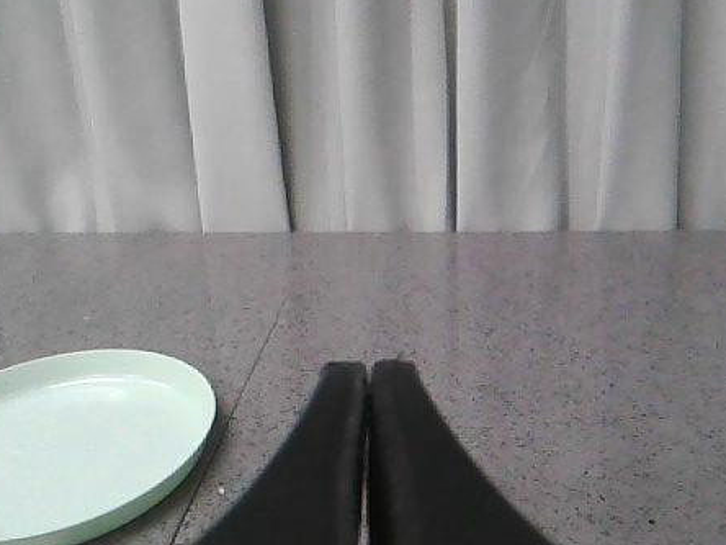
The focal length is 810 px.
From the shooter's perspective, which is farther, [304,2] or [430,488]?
[304,2]

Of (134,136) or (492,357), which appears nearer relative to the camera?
(492,357)

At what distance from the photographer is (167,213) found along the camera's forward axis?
0.841 m

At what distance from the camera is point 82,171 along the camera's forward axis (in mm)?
852

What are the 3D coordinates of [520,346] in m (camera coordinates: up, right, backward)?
(-0.052, 0.111, -0.574)

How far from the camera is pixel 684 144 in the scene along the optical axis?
30.68 inches

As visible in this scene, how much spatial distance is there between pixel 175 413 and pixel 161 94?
0.399m

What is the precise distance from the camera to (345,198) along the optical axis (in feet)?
2.671

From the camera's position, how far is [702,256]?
28.44 inches

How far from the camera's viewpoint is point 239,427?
0.498 meters

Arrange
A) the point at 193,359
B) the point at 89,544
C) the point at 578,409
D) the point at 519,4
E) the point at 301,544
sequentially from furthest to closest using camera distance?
the point at 519,4
the point at 193,359
the point at 578,409
the point at 89,544
the point at 301,544

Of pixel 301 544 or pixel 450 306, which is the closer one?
pixel 301 544

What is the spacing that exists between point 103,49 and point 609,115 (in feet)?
1.603

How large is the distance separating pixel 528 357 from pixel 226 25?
425 mm

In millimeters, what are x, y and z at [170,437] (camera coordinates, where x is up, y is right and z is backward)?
(-97, -113, -488)

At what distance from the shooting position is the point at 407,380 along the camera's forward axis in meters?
0.110

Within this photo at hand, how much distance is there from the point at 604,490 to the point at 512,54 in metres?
0.470

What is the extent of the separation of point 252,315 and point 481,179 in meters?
0.284

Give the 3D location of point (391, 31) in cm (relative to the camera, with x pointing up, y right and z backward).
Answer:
(23.1, 2.8, -76.3)

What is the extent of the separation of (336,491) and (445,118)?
73.3 centimetres

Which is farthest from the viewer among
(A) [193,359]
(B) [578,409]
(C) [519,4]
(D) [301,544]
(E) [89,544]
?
(C) [519,4]

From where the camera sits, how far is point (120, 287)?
725 millimetres

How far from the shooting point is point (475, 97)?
772 millimetres
